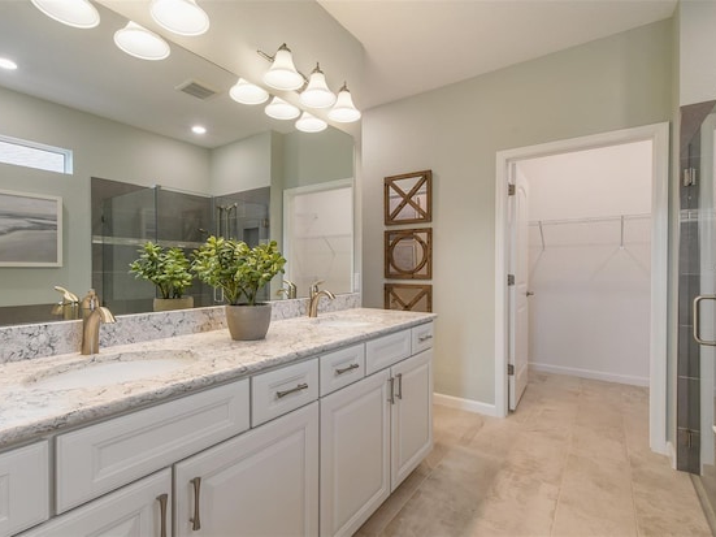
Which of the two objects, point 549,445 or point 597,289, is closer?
point 549,445

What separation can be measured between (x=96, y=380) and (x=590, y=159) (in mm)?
4456

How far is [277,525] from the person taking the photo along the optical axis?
1167 millimetres

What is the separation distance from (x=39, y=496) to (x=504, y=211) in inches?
117

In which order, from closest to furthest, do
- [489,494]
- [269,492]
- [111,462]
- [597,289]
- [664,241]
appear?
[111,462] < [269,492] < [489,494] < [664,241] < [597,289]

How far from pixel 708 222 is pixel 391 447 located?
79.2 inches

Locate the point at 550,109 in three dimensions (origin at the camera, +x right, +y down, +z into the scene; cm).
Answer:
(140, -117, 278)

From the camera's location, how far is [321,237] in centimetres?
240

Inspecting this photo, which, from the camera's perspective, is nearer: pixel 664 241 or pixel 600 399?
pixel 664 241

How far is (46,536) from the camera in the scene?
66 centimetres

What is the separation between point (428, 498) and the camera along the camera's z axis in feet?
6.24

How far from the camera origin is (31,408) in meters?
0.71

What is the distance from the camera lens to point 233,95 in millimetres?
1797

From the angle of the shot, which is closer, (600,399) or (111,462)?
(111,462)

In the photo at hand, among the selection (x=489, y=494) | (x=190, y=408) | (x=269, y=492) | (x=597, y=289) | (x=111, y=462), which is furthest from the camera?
(x=597, y=289)

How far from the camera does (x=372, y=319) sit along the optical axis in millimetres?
2123

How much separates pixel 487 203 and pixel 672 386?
1.66 metres

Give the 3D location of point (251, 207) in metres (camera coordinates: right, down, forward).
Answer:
(-0.55, -0.31, 1.86)

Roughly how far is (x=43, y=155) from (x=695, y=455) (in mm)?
3421

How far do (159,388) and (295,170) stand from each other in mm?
1582

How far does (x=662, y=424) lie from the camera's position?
2.43 metres

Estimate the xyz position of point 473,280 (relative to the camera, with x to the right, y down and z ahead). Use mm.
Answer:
(939, 95, 3067)

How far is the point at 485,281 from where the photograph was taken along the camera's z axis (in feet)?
9.89
